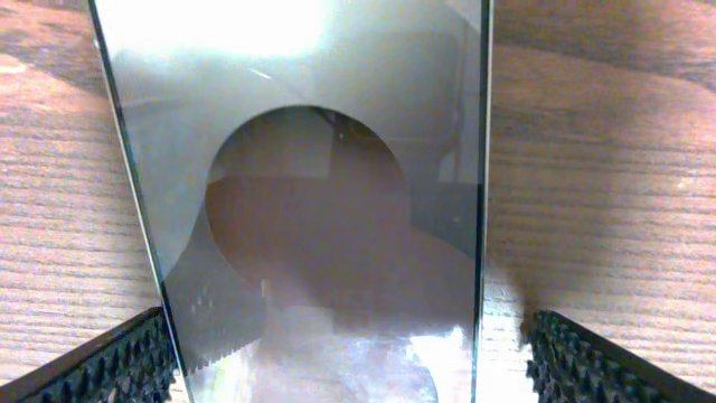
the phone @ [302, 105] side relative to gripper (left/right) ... Left.
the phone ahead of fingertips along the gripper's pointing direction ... 1.1 cm.
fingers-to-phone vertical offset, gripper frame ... Up by 5.6 cm.
